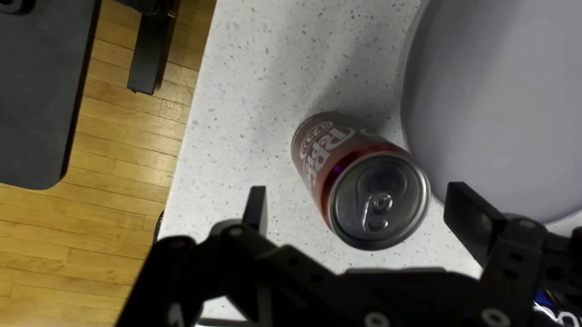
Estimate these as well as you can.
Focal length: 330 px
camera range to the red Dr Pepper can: 16 cm
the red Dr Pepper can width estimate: 5 cm
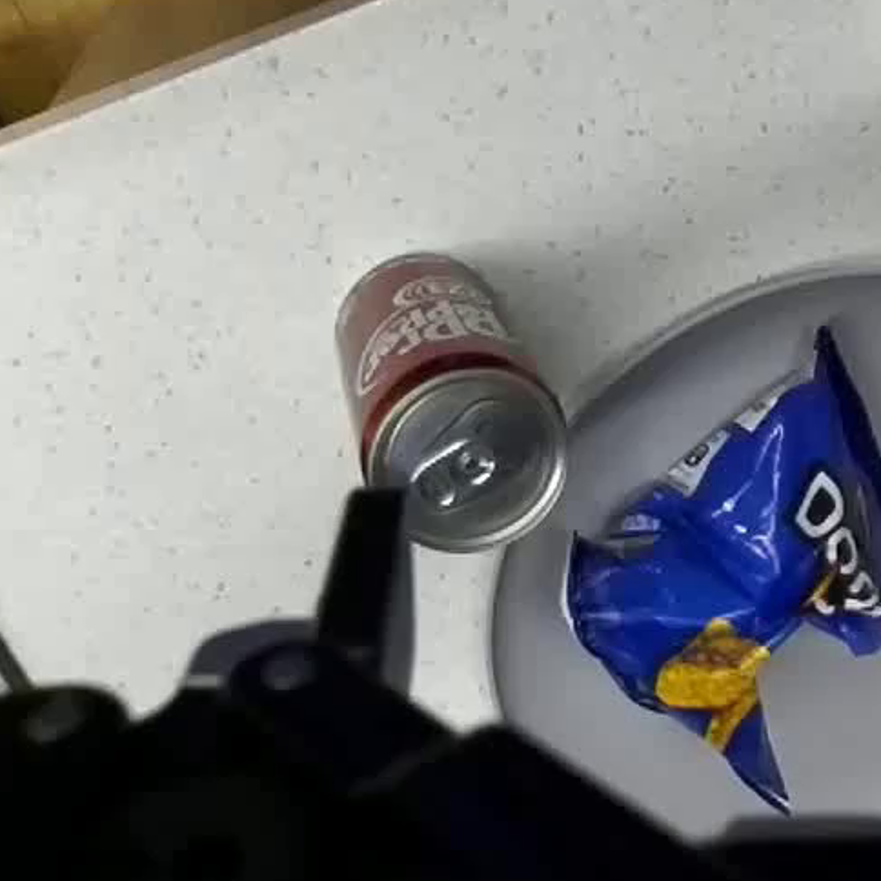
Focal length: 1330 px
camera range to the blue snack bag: 44 cm
